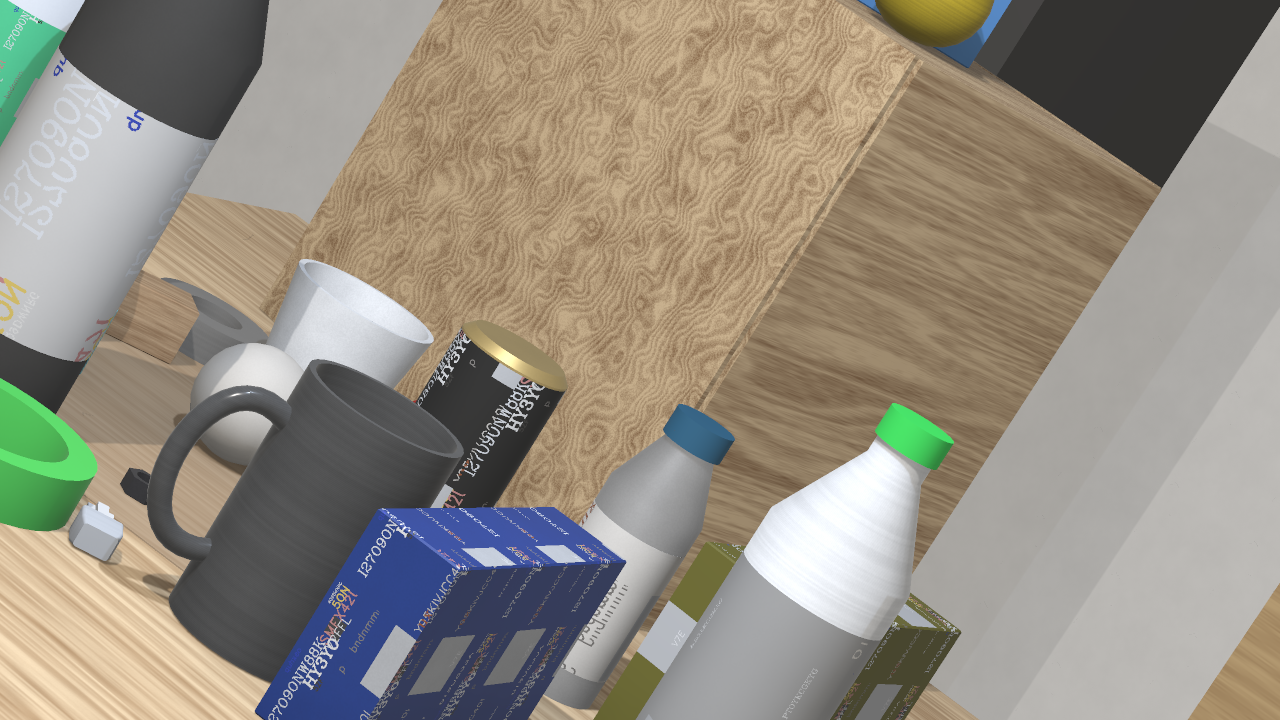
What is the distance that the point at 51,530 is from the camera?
4.334 ft

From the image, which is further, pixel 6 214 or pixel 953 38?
pixel 953 38

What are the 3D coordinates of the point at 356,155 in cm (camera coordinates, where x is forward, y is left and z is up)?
(183.0, 15.6, 11.2)

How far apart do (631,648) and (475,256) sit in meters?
0.238

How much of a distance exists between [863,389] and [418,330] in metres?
0.229

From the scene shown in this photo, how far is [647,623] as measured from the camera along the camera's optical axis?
169.0cm

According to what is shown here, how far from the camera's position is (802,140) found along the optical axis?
5.343 ft

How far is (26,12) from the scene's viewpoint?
1.410 m

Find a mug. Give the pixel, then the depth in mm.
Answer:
[294, 504], 1287 mm

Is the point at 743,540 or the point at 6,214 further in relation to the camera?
the point at 743,540

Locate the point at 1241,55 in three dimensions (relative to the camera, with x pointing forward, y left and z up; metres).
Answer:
(3.028, -0.546, 0.277)

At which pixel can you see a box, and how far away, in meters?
(446, 617), 1.251 meters

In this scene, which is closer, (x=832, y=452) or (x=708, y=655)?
(x=708, y=655)

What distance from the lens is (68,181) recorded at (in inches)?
53.61

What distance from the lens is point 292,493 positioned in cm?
128.8

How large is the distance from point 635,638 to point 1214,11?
4.561ft

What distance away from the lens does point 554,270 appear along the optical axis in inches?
67.46

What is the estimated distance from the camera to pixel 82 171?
1361 mm

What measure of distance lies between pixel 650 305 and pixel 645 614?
21.7 centimetres
